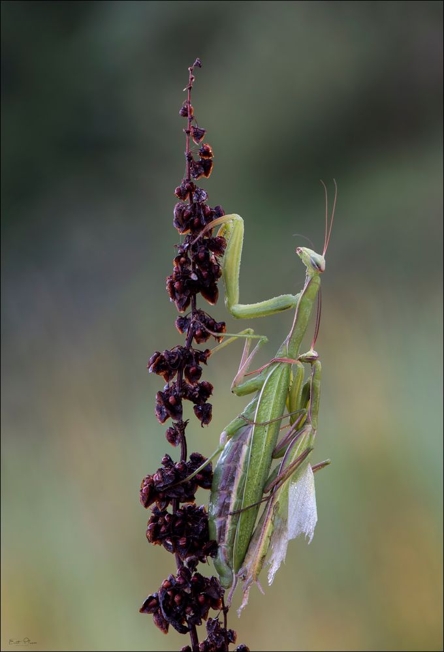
1. How long is the mating mantis pair in actual size in m? Digits only.
0.078
2. The mating mantis pair is how far from the camera in m? Digits only.
0.173
